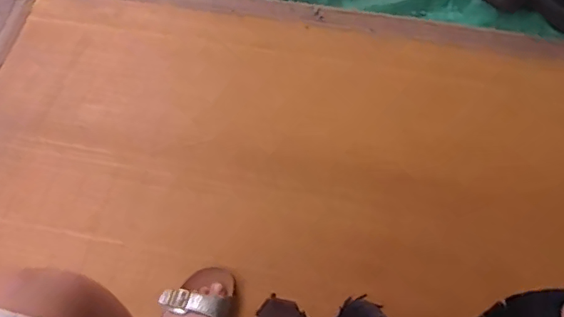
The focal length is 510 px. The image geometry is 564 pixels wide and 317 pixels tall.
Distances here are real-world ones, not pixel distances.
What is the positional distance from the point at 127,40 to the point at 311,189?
535 mm

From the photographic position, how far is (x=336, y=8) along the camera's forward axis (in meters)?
1.185

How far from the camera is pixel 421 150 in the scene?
3.528ft

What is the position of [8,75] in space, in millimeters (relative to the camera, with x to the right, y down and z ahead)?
(-601, -183, 1104)

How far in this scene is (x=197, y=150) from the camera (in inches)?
41.61

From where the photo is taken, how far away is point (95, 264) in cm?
92.7

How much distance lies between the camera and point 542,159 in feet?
3.407

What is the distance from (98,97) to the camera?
1.078m

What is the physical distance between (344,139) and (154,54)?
0.458 m

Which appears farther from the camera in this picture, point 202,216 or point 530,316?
point 202,216

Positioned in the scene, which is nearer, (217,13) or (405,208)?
(405,208)

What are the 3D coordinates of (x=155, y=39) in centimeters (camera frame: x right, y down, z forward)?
(-28.4, -26.7, 113.7)

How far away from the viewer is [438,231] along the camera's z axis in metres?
0.990

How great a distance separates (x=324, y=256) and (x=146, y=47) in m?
0.601

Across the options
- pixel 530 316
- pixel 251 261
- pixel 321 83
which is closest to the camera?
pixel 530 316

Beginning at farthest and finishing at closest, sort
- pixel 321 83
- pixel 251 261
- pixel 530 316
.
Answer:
pixel 321 83, pixel 251 261, pixel 530 316

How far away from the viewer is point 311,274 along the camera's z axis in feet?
3.213

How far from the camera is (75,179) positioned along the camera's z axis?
3.296ft

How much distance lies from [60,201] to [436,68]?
2.758ft

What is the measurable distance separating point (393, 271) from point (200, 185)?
41.9 cm

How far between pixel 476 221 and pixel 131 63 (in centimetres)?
79.1

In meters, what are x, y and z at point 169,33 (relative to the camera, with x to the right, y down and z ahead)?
(-0.255, -0.283, 1.146)

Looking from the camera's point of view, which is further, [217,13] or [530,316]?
[217,13]
